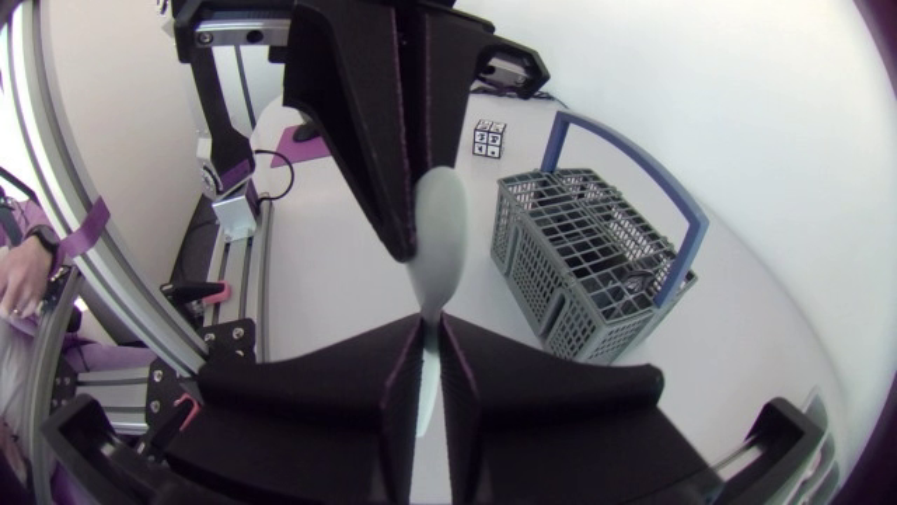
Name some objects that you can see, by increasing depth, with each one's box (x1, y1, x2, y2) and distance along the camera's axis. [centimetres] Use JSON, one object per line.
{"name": "black and white cube", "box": [472, 119, 506, 159], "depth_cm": 62.9}
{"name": "purple mouse pad", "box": [271, 126, 329, 168], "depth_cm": 69.7}
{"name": "black computer mouse", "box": [293, 122, 320, 143], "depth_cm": 73.5}

